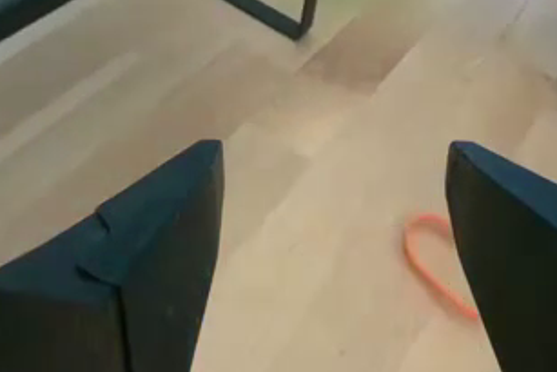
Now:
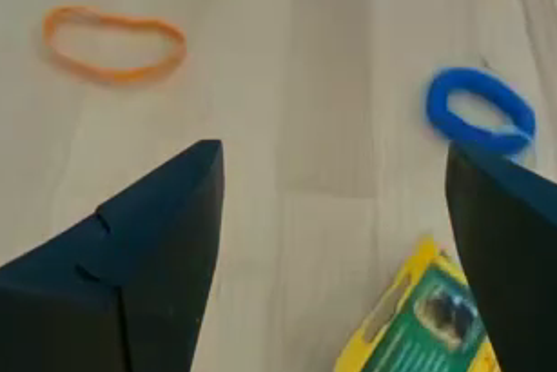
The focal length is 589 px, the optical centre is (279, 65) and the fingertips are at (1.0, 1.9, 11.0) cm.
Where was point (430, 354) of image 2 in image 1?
out of view
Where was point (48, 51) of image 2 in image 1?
[403, 250]
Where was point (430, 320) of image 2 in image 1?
out of view
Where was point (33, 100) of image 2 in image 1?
[379, 294]
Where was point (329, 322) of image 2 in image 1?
out of view
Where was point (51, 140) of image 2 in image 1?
[385, 345]
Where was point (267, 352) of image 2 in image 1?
out of view
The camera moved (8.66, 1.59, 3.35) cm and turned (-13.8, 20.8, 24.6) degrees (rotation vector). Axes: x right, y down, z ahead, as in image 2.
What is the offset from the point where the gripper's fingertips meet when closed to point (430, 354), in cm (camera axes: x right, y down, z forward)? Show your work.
In image 1: out of view, so can't triangulate
Depth ≈ 22.6 cm
Right of the camera ≈ 5.9 cm
Down from the camera ≈ 11.2 cm
From the fingertips = (right, down, depth) - fingertips = (5.9, 11.2, 22.6) - (1.0, 1.9, 11.0) = (4.9, 9.3, 11.6) cm
Between the fingers? no
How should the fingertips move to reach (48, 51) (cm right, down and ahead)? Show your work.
In image 1: (403, 250)
Lens distortion: small
Corrected for the turn = (403, 250) rotated by (13.8, -20.8, -24.6) degrees = (224, 83)
Parallax in x = 224 - 48 = 176 px
Pixels from centre = 224 - 279 = -55 px
Depth = (focal length * move right - pixels from centre * move ahead) / parallax = (589 * 8.66 - (-55) * 3.35) / 176 = (5100.74 - (-184.25)) / 176 = 5284.99 / 176 = 30.0 cm
Right of the camera = (x - centre x) * depth / focal length = (48 - 279) * 30.0 / 589 = -11.8 cm
Down from the camera = (y - centre y) * depth / focal length = (51 - 65) * 30.0 / 589 = -0.7 cm
From the fingertips = (right, down, depth) - fingertips = (-11.8, -0.7, 30.0) - (1.0, 1.9, 11.0) = (-12.8, -2.6, 19.0) cm
Between the fingers? no
